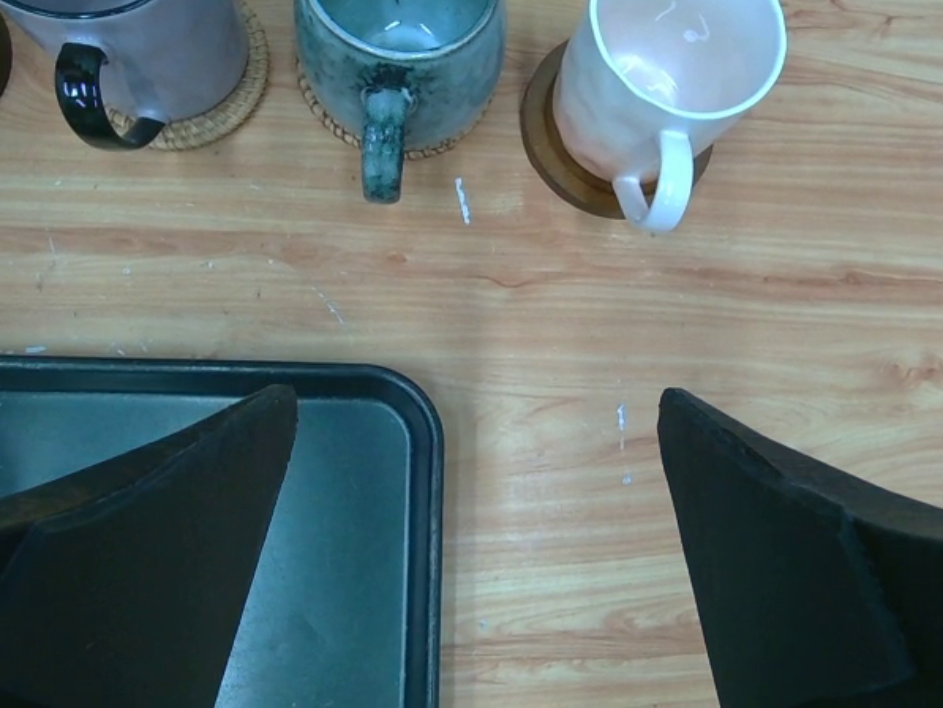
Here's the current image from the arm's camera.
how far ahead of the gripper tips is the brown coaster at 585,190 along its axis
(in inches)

about 7 in

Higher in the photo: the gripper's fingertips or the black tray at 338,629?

the gripper's fingertips

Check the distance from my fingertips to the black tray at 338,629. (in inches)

about 8 in

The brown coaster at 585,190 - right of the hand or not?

yes

